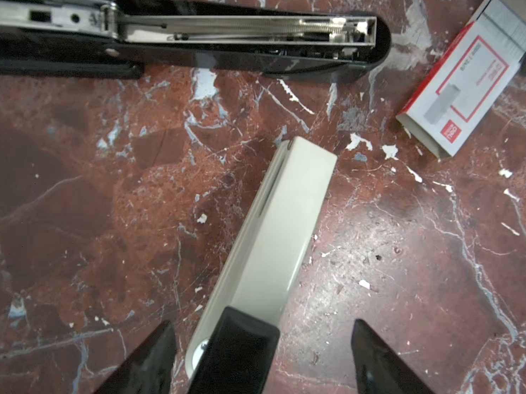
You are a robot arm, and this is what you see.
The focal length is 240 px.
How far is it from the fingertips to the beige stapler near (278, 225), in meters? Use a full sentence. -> The beige stapler near (278, 225) sits 0.043 m from the gripper's fingertips.
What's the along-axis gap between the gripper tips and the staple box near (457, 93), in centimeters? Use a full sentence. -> Counting only the direction the gripper points, the staple box near (457, 93) is ahead of the jaw tips by 9.3 cm.
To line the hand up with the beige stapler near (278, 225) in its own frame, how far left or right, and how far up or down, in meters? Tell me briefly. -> Move 0.008 m right and 0.027 m up.
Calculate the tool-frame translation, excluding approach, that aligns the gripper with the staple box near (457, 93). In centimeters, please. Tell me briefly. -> Shift 12.0 cm right and 7.6 cm up.
